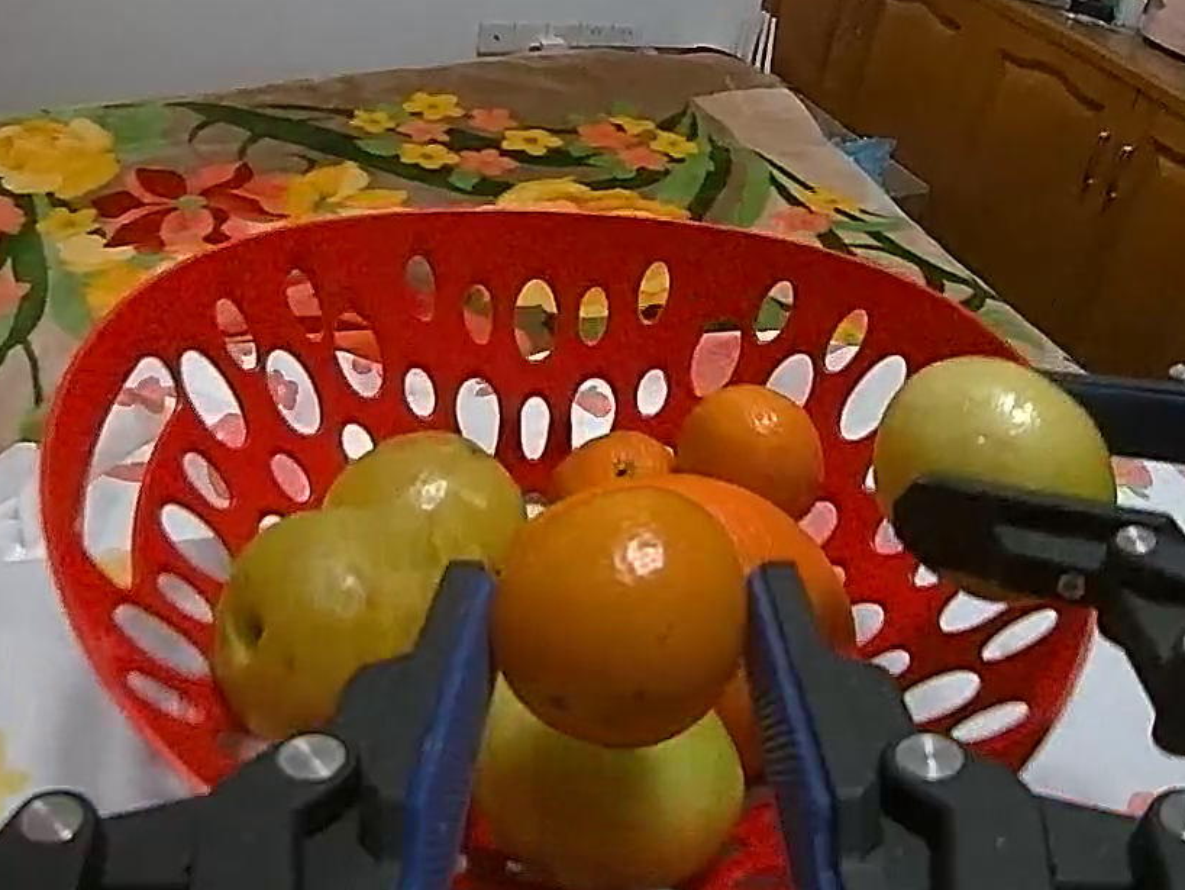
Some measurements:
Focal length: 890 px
If I tell someone standing where the camera is to look left of the green apple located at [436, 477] to find the orange located at [622, 595], is that correct advice?
=> no
To grab the orange located at [622, 595] from the side while staying clear of the green apple, approach from its right or left side, camera's view?
=> right
Under the convention that brightness falls off with distance from the lens in a depth image, which object shows up more dimly, the green apple or the orange located at [622, 595]?
=> the green apple
